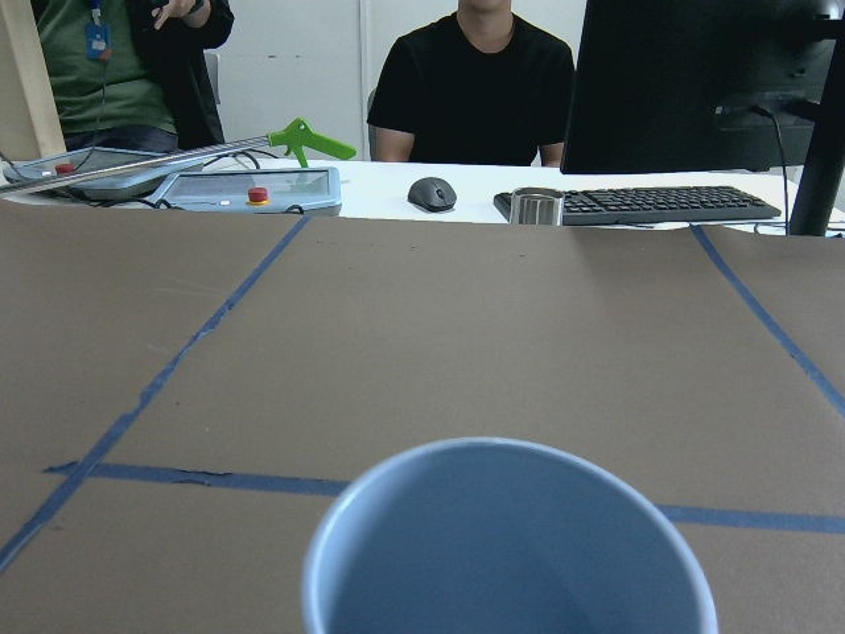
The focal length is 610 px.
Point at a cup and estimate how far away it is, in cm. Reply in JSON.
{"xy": [491, 535], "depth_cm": 15.5}
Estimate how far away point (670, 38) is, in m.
0.625
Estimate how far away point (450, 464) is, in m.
0.149
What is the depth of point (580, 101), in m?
0.642
